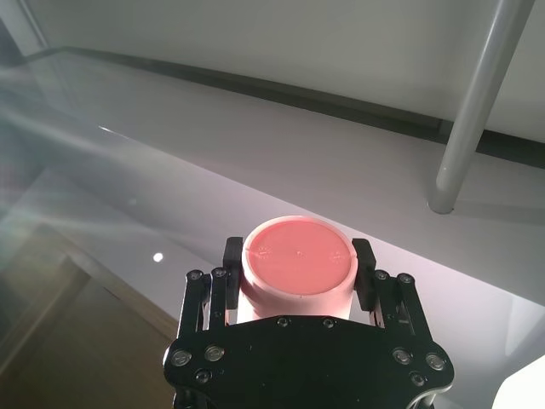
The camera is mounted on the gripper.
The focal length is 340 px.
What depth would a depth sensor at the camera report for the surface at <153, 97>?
117.9 cm or so.
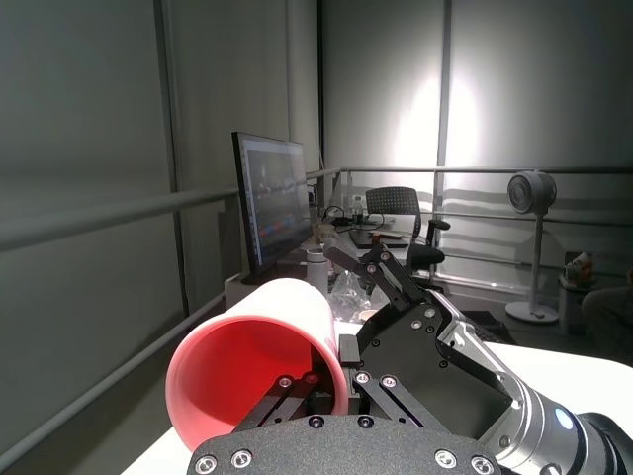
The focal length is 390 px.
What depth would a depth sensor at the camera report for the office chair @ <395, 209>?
283.6 cm or so.
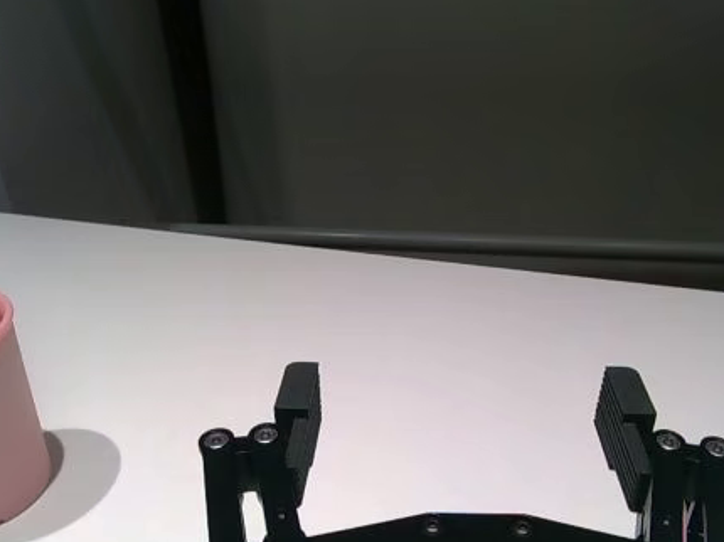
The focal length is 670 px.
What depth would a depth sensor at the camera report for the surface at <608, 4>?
77.2 cm or so.
